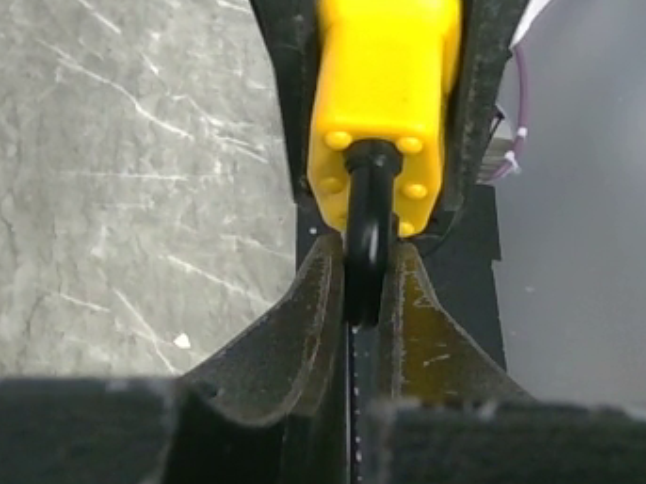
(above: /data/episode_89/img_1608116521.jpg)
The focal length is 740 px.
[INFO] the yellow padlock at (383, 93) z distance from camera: 130 mm
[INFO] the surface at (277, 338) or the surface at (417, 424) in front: the surface at (417, 424)
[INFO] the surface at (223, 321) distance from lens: 500 mm
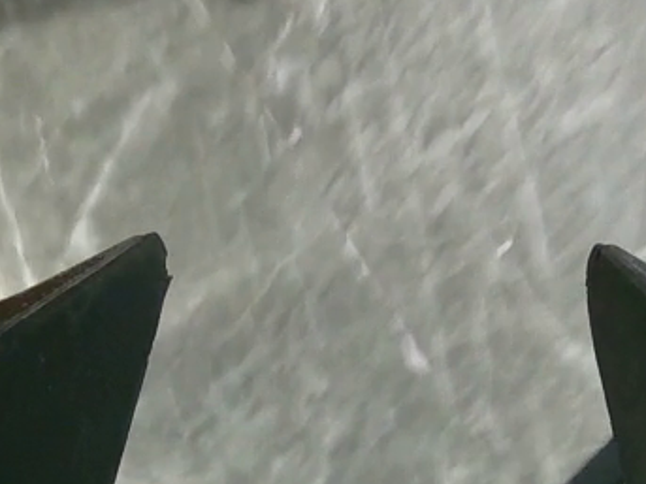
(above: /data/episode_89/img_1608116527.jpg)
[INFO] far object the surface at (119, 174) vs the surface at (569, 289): the surface at (569, 289)
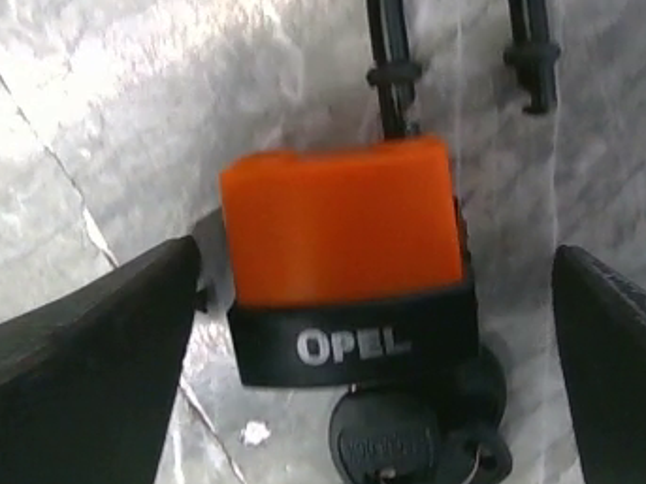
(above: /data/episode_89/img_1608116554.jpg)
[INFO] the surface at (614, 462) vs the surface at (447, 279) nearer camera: the surface at (614, 462)
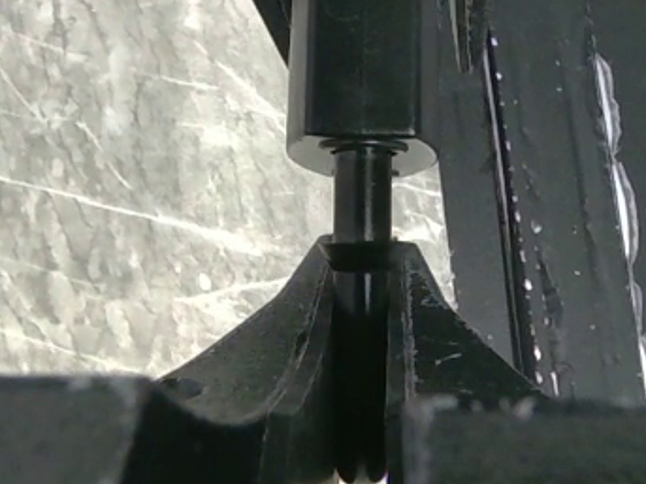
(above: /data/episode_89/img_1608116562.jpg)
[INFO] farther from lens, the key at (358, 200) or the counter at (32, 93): the counter
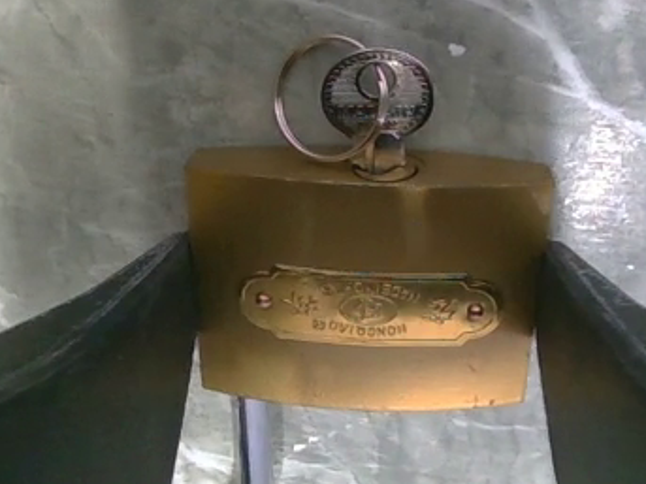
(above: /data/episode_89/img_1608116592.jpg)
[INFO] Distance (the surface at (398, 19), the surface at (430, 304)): 52 mm
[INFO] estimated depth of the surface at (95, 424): 98 mm
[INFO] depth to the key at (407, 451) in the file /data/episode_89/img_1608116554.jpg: 148 mm
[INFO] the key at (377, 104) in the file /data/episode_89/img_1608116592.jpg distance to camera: 133 mm
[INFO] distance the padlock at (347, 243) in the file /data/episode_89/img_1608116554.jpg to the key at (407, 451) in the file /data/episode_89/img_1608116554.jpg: 46 mm
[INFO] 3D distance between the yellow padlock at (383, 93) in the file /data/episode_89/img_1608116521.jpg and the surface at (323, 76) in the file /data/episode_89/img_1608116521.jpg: 12 mm
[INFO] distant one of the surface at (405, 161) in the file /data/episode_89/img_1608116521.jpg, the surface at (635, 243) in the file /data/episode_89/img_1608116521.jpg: the surface at (635, 243) in the file /data/episode_89/img_1608116521.jpg
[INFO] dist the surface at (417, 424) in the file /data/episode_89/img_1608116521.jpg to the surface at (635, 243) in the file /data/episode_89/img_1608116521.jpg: 635 mm
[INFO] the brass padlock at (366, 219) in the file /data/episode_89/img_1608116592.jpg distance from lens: 130 mm
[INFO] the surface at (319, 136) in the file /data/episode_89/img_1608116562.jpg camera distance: 102 mm
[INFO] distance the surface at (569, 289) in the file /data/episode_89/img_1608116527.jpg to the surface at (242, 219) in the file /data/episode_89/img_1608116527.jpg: 206 mm
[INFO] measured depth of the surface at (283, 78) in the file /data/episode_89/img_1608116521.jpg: 149 mm
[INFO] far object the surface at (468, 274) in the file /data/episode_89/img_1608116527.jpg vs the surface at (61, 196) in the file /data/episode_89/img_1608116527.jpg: the surface at (468, 274) in the file /data/episode_89/img_1608116527.jpg
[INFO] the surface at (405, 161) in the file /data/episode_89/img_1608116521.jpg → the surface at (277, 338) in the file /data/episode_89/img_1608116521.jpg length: 51 mm
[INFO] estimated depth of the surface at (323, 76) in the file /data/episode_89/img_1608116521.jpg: 135 mm
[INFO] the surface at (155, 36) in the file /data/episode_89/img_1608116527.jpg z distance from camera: 392 mm
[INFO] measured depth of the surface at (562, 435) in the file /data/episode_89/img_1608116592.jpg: 119 mm
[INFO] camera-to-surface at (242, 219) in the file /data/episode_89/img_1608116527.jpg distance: 394 mm
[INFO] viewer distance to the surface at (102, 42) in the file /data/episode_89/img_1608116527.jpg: 384 mm
